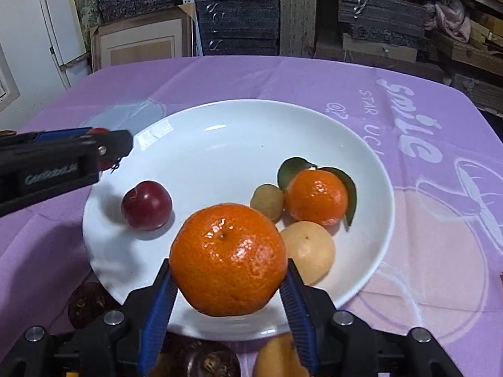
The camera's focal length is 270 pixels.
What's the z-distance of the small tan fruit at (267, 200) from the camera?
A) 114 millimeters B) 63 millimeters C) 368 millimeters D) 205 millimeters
D
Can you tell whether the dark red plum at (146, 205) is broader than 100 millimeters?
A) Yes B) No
B
